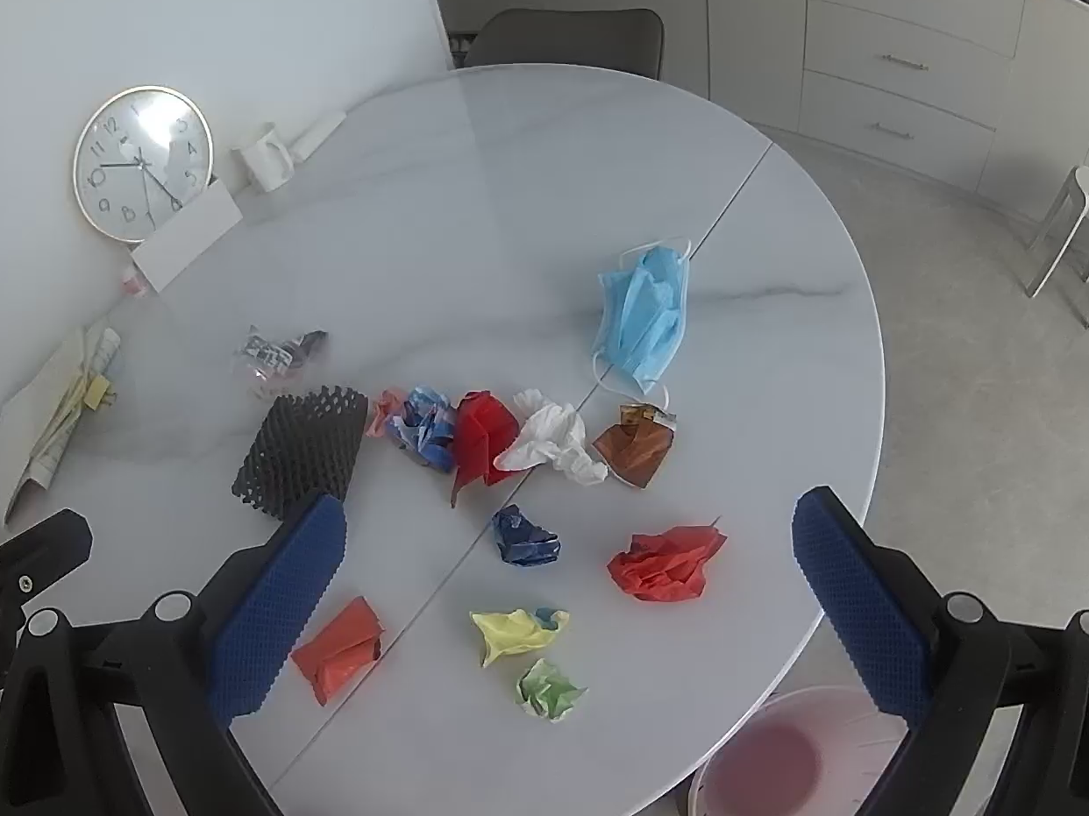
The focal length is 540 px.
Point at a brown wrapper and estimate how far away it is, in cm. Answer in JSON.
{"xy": [634, 451], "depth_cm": 39.0}
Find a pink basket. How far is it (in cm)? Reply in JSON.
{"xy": [779, 781], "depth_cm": 47.6}
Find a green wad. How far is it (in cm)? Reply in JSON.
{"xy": [548, 688], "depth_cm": 27.9}
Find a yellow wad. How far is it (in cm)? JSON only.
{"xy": [516, 633], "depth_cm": 30.4}
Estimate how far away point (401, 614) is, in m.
0.340
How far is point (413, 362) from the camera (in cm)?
49.2
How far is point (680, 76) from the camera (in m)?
2.065
